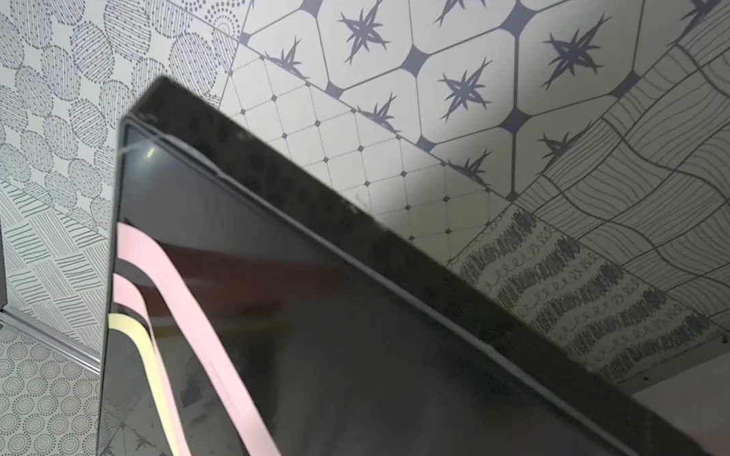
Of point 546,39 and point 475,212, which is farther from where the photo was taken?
point 475,212

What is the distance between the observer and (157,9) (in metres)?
0.473

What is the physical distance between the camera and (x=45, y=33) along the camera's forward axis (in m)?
0.504

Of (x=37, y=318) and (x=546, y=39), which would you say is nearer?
(x=546, y=39)

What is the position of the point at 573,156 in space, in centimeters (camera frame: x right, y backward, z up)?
(19.2, -50.5, 6.2)

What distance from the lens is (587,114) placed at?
18.90 inches

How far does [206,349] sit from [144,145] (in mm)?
55

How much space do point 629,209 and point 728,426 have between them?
21.7cm

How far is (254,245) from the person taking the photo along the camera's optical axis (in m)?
0.099

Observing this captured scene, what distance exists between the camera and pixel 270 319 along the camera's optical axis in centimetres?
11.8

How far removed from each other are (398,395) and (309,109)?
434 mm

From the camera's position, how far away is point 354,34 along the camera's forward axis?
0.465 metres

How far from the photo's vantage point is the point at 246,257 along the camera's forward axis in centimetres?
10.3

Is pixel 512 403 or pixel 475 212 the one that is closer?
pixel 512 403

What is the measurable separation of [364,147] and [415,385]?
0.436m

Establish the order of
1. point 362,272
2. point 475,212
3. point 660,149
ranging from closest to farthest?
point 362,272, point 660,149, point 475,212

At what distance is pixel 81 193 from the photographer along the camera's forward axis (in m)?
0.654

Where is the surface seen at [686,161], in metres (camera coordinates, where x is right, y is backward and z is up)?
(0.278, -0.492, 0.053)

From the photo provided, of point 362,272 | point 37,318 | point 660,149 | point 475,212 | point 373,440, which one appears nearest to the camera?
point 362,272

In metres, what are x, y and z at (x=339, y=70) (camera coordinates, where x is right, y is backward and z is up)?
(-0.031, -0.487, 0.150)

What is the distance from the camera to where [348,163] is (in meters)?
0.549

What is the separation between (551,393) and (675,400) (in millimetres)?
581
